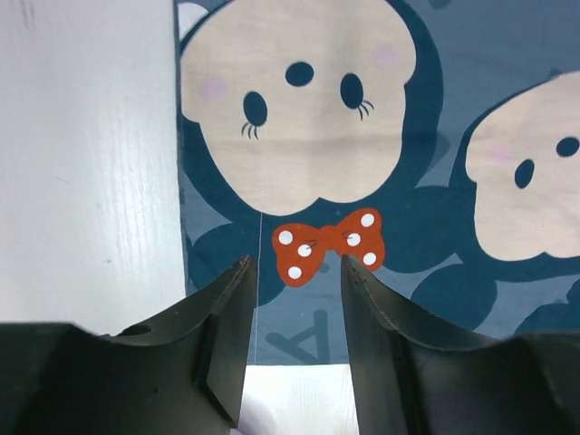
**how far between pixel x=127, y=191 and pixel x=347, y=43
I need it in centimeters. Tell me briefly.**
I'd say 15.5 cm.

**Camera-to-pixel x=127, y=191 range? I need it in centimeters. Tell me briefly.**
Somewhere near 21.5 cm.

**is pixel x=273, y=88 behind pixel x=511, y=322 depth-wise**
No

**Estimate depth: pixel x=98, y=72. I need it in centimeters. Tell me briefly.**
I'd estimate 18.7 cm.

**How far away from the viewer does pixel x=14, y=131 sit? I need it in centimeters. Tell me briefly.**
Somewhere near 19.5 cm.

